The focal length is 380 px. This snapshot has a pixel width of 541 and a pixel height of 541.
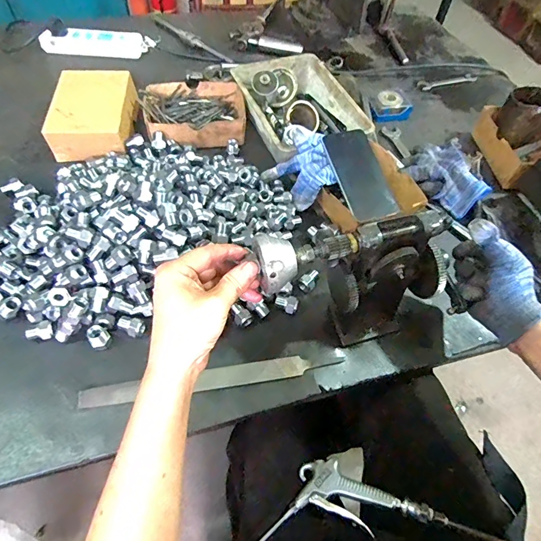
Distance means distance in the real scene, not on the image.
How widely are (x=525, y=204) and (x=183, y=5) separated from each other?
7.023 feet

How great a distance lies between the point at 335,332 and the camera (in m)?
0.481

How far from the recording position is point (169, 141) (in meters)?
0.636

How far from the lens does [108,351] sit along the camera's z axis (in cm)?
45.1

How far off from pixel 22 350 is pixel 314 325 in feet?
1.145

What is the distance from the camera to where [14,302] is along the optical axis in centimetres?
45.3

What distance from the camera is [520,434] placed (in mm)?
1026

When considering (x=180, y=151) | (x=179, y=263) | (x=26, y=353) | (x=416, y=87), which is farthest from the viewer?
(x=416, y=87)

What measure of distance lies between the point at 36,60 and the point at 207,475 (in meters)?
1.001

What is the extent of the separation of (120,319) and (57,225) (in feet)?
0.488

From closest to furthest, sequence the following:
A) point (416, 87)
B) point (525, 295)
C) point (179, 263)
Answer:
point (179, 263) < point (525, 295) < point (416, 87)

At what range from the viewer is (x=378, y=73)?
2.799 ft

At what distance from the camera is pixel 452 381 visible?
1.086m

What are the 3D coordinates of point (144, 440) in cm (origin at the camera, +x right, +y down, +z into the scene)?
(-9.0, 12.1, 26.9)

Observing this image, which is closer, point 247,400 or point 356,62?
point 247,400

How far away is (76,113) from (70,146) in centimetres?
5.3

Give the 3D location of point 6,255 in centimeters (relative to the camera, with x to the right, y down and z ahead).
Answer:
(-34.7, -2.0, 49.6)

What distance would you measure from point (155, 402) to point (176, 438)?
0.105 feet

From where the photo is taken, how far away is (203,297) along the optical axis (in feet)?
0.972

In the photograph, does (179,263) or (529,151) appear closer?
(179,263)

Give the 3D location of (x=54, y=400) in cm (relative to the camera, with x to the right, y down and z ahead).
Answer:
(-23.7, 14.3, 41.5)

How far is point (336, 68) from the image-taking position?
82.7 centimetres

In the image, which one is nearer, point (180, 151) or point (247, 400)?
point (247, 400)
